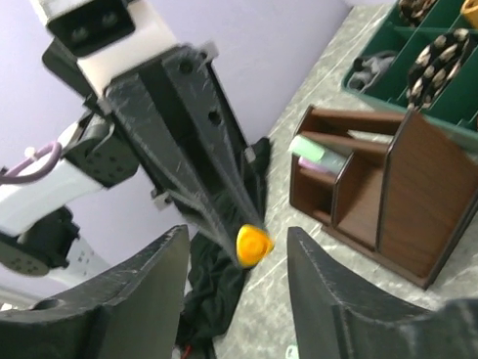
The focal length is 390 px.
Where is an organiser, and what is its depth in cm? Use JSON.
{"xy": [406, 195], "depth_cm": 36.3}
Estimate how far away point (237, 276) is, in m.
0.702
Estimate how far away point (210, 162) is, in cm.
22.7
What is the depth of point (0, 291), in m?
0.844
